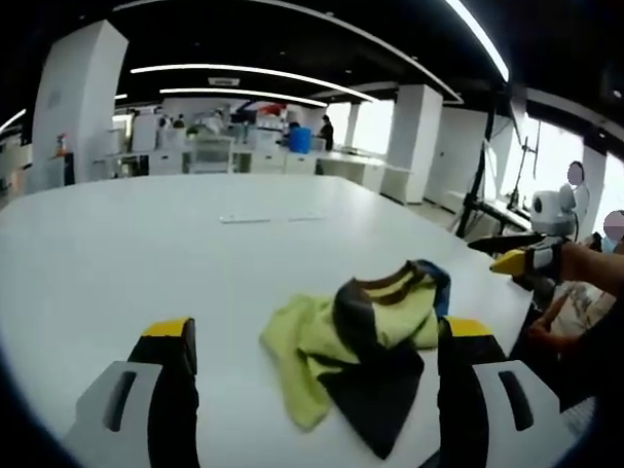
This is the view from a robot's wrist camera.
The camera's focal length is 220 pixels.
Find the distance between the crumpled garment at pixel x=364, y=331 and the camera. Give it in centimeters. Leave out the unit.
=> 22
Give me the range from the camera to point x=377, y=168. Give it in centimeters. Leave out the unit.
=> 307
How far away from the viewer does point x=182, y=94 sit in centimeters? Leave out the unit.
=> 433
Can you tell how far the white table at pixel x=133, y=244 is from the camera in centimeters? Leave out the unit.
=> 35
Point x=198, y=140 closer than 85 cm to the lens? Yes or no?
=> no
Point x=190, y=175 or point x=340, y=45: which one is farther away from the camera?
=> point x=340, y=45
